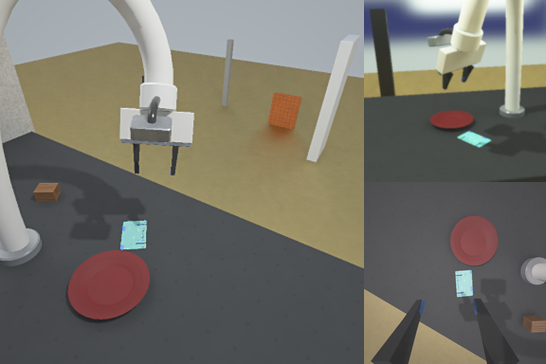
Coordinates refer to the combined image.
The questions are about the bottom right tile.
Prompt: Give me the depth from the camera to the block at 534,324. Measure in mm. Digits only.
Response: 283

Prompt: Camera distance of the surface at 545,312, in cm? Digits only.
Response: 32.1

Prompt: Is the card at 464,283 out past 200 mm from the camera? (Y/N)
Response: Y

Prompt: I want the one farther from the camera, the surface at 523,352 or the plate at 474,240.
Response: surface at 523,352

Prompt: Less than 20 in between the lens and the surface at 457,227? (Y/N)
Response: Y

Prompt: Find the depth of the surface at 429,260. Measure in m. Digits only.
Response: 0.261

